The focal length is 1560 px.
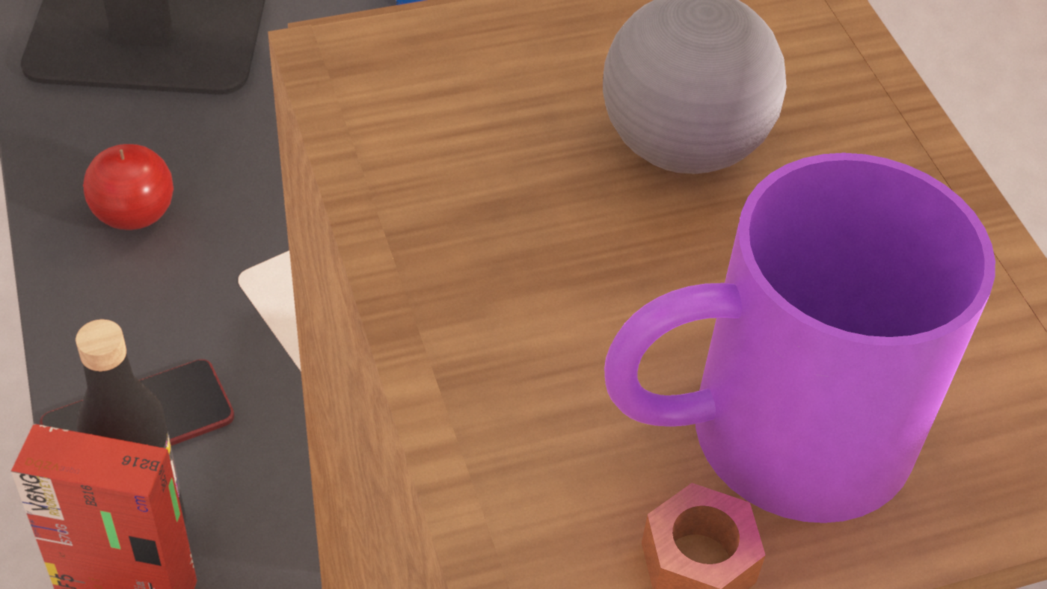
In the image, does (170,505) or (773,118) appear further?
(170,505)

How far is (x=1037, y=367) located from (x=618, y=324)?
0.145 meters

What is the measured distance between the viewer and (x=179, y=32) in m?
1.549

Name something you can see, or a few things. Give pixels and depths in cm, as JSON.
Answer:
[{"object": "mug", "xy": [806, 378], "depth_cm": 44.0}, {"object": "nut", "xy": [708, 522], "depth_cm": 48.0}]

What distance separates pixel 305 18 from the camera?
5.208ft

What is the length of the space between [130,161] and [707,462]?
3.121ft

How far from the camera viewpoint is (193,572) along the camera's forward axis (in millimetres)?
1157

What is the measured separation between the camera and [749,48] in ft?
1.780

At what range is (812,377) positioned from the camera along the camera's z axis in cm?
43.8

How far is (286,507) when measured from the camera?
1.218 metres

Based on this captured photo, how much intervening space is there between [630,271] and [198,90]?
3.380ft

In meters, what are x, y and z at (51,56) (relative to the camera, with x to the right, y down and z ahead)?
(-0.459, -0.232, 1.517)

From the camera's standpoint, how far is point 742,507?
47.4cm

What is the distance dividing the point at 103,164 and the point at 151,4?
0.220 metres

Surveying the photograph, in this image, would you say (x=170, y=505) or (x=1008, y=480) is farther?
(x=170, y=505)

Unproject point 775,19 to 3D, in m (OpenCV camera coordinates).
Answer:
(0.105, -0.115, 0.647)

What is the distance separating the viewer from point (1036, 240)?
8.381 ft

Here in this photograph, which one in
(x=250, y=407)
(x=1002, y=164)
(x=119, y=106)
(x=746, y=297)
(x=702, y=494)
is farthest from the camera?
(x=1002, y=164)
